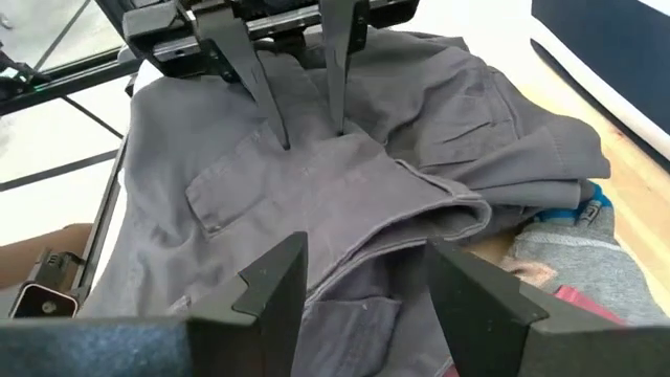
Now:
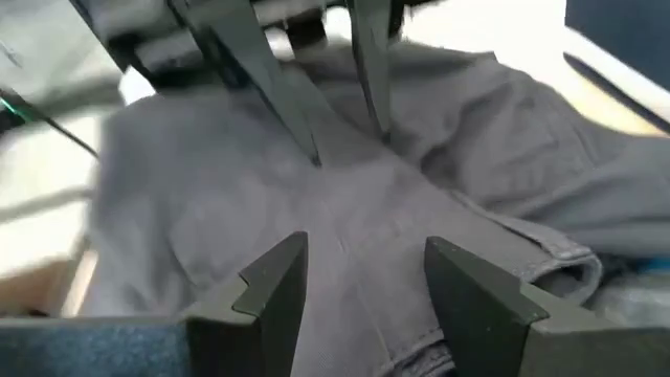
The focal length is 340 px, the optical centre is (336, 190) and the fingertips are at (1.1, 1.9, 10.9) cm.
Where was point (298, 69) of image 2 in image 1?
[287, 55]
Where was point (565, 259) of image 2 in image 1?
[458, 199]
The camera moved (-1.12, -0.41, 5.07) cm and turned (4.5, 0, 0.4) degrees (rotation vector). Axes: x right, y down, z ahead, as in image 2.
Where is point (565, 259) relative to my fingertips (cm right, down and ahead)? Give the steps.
Match in image 1: (458, 199)
Lens distortion: small
Corrected for the turn = (458, 199) rotated by (-4.5, 0, -0.4) degrees = (459, 225)
Disparity in x = 459 − 565 = -106 px
Pixels from centre = 459 − 336 = 123 px
Depth = (focal length × move right − pixels from centre × move ahead) ÷ disparity = (340 × (-1.12) − 123 × 5.07) ÷ (-106) = (-380.8 − 623.61) ÷ (-106) = -1004.41 ÷ (-106) = 9.5 cm
Right of the camera = (x − centre x) × depth ÷ focal length = (565 − 336) × 9.5 ÷ 340 = 6.4 cm
Down from the camera = (y − centre y) × depth ÷ focal length = (259 − 190) × 9.5 ÷ 340 = 1.9 cm
From the fingertips = (right, down, depth) − fingertips = (6.4, 1.9, 9.5) − (1.1, 1.9, 10.9) = (5.3, 0.0, -1.4) cm
Would the fingertips close on that exact spot? no
